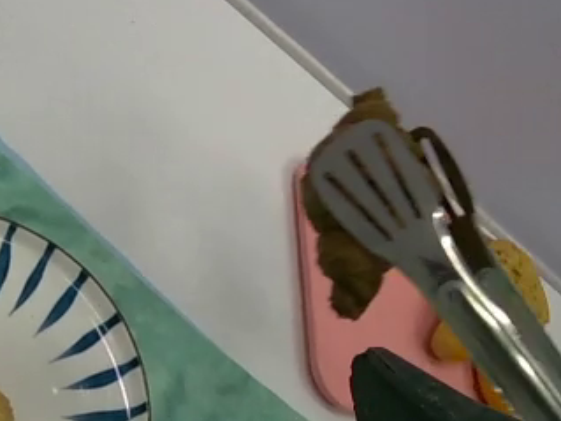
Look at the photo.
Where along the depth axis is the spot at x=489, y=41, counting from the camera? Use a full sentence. The camera sees the spot at x=489, y=41 at a depth of 26.4 inches.
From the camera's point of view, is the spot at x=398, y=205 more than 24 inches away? nope
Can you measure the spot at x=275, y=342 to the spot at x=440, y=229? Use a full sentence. The actual distance between the spot at x=275, y=342 and the spot at x=440, y=229 is close to 8.2 inches.
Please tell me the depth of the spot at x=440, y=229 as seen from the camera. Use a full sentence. The distance between the lens and the spot at x=440, y=229 is 12.2 inches.
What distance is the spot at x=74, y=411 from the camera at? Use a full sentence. The spot at x=74, y=411 sits 13.7 inches from the camera.
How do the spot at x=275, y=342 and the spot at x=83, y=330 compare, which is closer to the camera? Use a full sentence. Between the spot at x=275, y=342 and the spot at x=83, y=330, the one more in the foreground is the spot at x=83, y=330.
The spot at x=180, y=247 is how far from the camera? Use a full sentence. Relative to the camera, the spot at x=180, y=247 sits at a depth of 18.2 inches.
